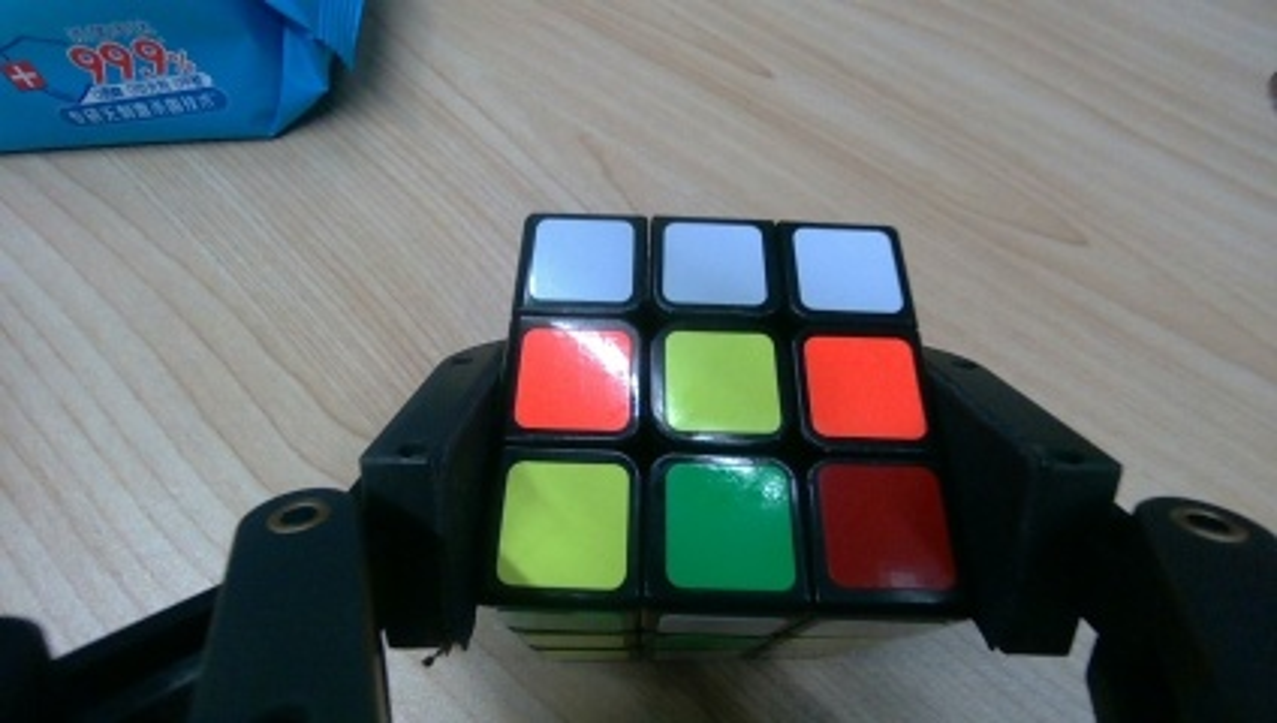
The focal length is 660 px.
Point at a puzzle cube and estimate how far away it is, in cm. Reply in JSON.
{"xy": [718, 408], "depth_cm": 8.5}
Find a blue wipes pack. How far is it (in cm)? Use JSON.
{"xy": [155, 73], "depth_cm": 16.1}
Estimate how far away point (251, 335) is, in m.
0.151
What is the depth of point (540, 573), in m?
0.074
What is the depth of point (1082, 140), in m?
0.187
